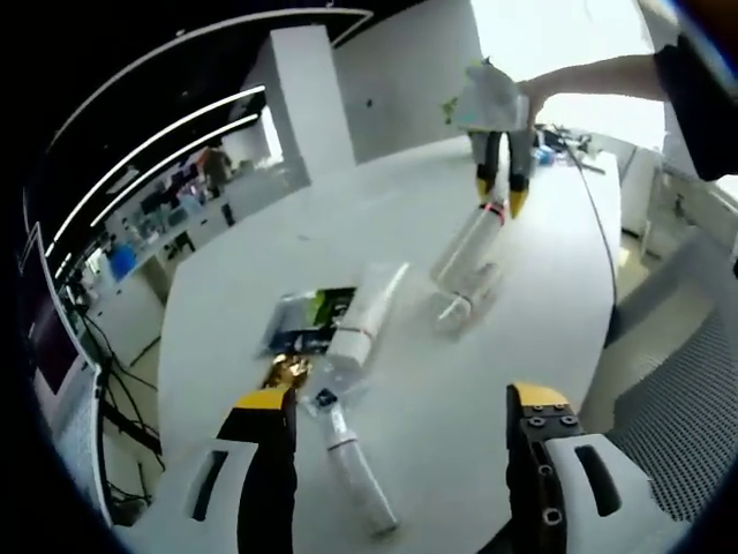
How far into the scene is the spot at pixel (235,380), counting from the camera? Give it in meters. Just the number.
0.257
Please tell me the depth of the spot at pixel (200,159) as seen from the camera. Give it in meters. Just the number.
2.551
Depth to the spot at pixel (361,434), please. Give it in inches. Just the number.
7.5
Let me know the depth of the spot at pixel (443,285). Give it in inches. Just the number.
11.3
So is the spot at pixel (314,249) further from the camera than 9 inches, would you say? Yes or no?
Yes
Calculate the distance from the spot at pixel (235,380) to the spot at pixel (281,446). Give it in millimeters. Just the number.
262
